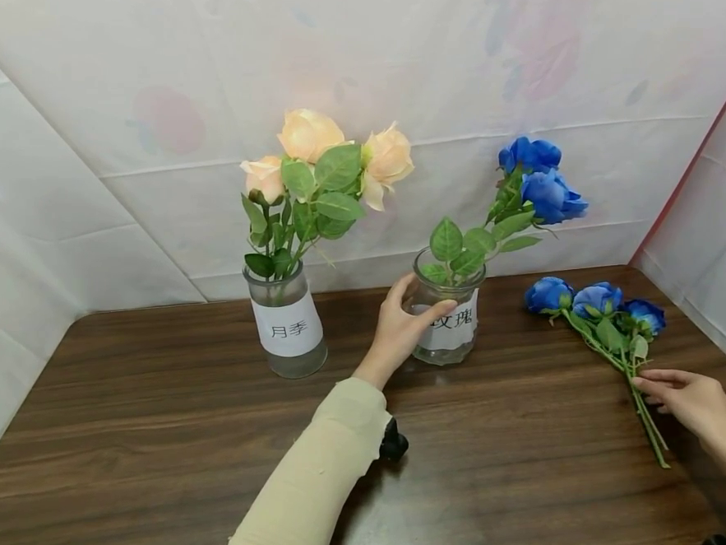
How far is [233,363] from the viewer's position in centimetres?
58.5

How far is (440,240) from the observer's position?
473mm

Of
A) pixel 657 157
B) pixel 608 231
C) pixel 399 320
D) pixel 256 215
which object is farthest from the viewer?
pixel 608 231

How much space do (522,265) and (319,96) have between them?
48.1 centimetres

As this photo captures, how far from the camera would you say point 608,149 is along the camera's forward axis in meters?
0.520

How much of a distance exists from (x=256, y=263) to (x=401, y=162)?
210 millimetres

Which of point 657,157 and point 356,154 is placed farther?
point 657,157

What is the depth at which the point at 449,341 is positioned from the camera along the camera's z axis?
512mm

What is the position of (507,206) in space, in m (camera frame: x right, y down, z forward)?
(0.175, -0.088, 0.457)

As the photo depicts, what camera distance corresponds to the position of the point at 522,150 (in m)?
0.447

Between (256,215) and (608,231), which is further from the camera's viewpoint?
(608,231)

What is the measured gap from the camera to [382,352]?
44.7cm

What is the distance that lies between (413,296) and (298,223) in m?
0.196

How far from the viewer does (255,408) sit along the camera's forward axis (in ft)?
1.731

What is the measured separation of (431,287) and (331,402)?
0.184 m

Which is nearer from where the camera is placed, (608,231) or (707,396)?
(707,396)

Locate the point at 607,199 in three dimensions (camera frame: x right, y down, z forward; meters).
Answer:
(0.388, -0.128, 0.589)

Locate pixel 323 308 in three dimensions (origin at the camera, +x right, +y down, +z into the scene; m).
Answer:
(-0.066, 0.067, 0.654)

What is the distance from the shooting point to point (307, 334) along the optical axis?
50.8 cm

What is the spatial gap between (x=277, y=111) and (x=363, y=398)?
36.8 cm

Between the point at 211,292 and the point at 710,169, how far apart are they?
2.708 feet

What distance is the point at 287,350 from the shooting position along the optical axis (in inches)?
20.32

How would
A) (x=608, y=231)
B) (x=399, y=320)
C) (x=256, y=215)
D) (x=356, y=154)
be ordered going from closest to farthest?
(x=356, y=154) → (x=256, y=215) → (x=399, y=320) → (x=608, y=231)
